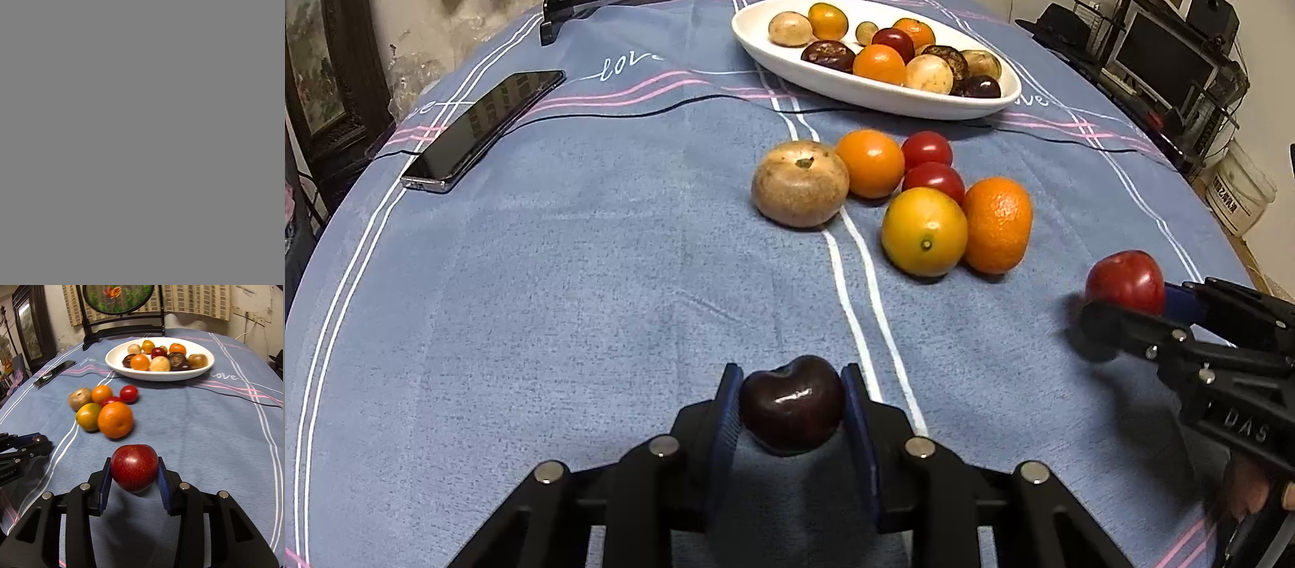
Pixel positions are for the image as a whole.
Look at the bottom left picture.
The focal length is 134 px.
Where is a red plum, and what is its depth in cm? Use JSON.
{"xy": [134, 469], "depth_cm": 9.2}
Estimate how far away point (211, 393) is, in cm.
20.3
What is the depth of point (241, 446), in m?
0.135
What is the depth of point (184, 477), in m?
0.127
